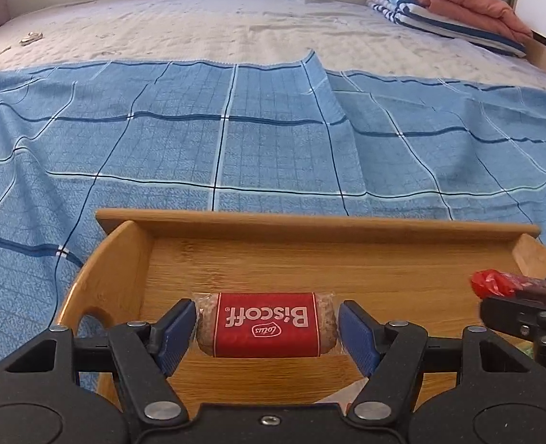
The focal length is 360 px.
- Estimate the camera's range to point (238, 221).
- 23.9 centimeters
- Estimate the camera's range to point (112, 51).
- 57.9 centimeters
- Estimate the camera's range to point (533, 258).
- 24.7 centimeters
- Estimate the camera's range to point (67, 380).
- 6.5 centimeters
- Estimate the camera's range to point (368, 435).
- 5.4 centimeters
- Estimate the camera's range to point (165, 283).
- 21.5 centimeters
